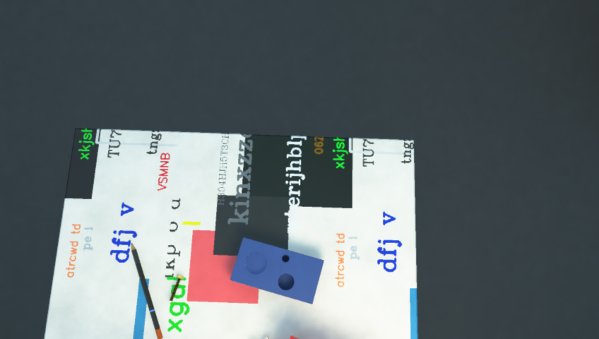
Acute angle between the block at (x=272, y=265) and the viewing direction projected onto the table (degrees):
76°
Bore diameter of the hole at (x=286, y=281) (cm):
2.3cm
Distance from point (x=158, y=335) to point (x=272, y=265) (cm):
18.7cm
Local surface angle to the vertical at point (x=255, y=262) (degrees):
90°
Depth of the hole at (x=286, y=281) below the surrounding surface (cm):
1.8cm
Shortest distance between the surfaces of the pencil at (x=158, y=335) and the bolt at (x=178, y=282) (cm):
2.3cm
